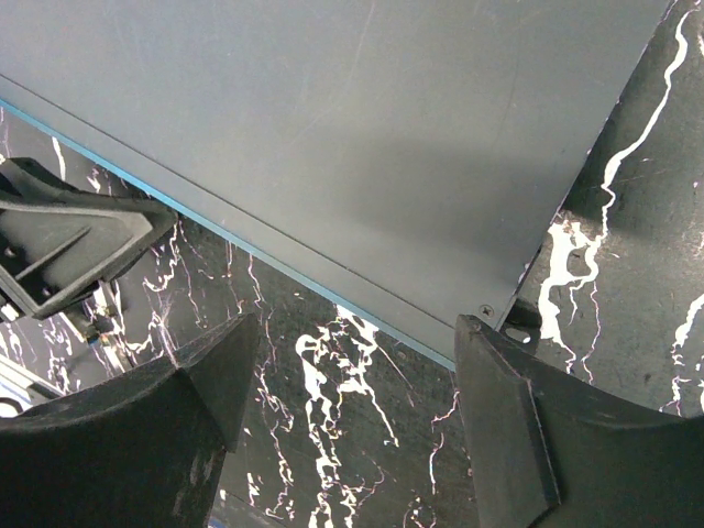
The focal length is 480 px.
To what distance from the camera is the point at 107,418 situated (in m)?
0.07

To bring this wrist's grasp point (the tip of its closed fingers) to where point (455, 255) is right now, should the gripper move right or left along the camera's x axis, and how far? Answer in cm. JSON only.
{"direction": "right", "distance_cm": 3.8}

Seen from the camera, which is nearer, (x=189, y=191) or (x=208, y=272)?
(x=189, y=191)

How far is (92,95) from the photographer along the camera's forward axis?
0.803ft

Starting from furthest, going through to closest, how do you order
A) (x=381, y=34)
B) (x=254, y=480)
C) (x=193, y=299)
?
(x=254, y=480)
(x=193, y=299)
(x=381, y=34)

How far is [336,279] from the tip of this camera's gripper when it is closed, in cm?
6.1

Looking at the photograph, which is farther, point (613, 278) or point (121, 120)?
point (121, 120)

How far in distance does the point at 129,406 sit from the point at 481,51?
13.2cm

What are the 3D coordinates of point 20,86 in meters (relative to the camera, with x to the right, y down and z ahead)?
(-0.184, -0.099, 0.274)

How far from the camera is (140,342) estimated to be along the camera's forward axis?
41.3 cm

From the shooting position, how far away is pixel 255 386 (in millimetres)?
351

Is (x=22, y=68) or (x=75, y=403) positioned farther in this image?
(x=22, y=68)

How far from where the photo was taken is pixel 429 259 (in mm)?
180

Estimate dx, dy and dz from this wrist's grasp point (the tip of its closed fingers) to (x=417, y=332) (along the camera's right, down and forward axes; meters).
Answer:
(0.027, 0.009, 0.048)

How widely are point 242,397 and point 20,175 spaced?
0.896 feet

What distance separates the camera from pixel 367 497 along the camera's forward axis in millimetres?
335

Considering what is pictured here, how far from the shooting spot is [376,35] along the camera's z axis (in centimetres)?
15.7

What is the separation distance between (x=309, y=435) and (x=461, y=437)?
4.75 inches

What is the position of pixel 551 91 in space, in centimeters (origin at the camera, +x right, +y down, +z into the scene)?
(5.8, -5.0, 13.6)

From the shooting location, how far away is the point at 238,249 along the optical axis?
30.1 cm

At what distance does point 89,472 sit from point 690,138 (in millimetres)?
192

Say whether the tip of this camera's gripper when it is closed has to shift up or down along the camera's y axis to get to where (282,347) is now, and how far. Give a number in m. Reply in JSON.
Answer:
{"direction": "down", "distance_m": 0.036}

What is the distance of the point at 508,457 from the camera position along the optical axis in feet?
0.29

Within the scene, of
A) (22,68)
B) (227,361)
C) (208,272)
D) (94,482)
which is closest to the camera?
(94,482)

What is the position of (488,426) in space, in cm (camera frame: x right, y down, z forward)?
(3.1, 3.6, 10.4)

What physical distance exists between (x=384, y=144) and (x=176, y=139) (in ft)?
0.36

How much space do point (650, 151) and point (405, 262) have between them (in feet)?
0.32
